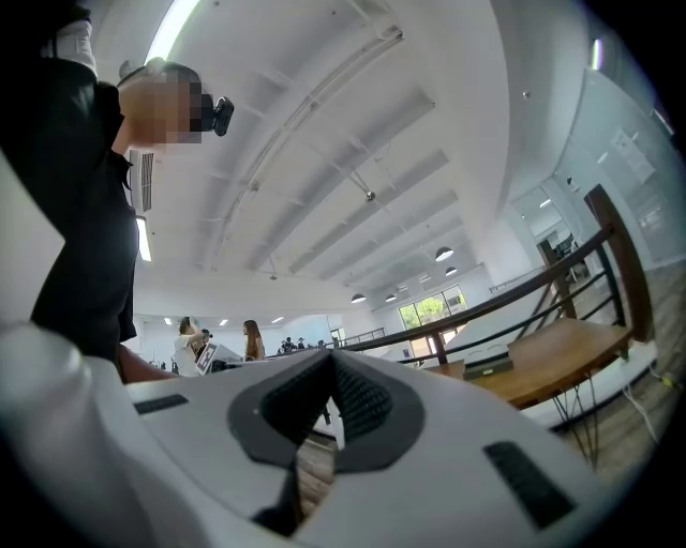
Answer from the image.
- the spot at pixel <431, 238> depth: 5.31 m.
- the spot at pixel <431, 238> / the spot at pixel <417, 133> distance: 3.92 m.
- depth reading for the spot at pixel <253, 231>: 3.34 m.
